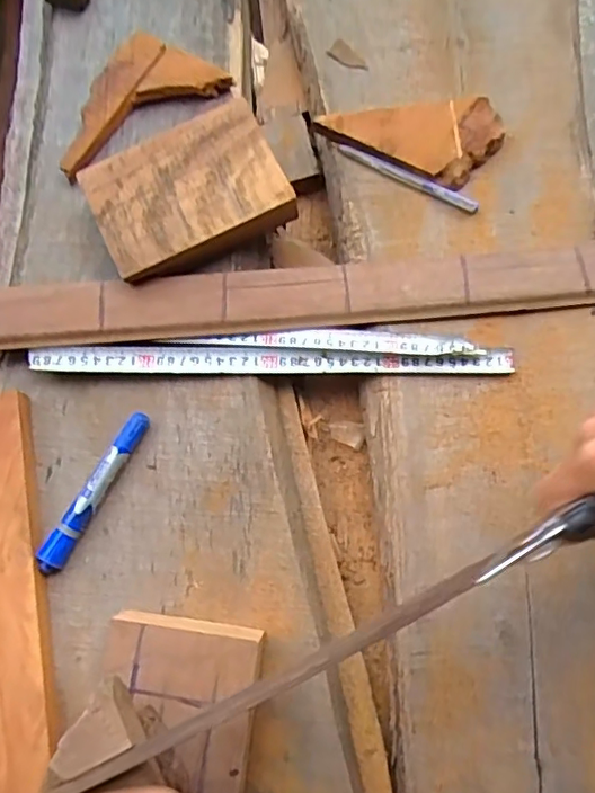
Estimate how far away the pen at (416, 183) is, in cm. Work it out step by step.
Edges: (337, 146), (478, 209)
True span parallel to the image plane ≈ 13.3 cm
Apparent span = √((478 − 337)² + (209 − 146)²) = 154 px
Focal length ≈ 630 px
Depth = focal length × true span ÷ apparent span = 630 × 13.3 ÷ 154 = 54.4 cm
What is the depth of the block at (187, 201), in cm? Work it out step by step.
Edges: (100, 235), (273, 153)
True span parallel to the image plane ≈ 15.6 cm
Apparent span = √((273 − 100)² + (235 − 153)²) = 191 px
Depth = focal length × true span ÷ apparent span = 630 × 15.6 ÷ 191 = 51.5 cm
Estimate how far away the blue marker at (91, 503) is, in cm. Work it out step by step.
Edges: (146, 415), (41, 573)
True span parallel to the image plane ≈ 14.7 cm
Apparent span = √((146 − 41)² + (573 − 415)²) = 190 px
Depth = focal length × true span ÷ apparent span = 630 × 14.7 ÷ 190 = 48.7 cm
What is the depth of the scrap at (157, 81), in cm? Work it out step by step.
Edges: (61, 170), (227, 72)
True span parallel to the image plane ≈ 17.0 cm
Apparent span = √((227 − 61)² + (170 − 72)²) = 193 px
Depth = focal length × true span ÷ apparent span = 630 × 17.0 ÷ 193 = 55.5 cm
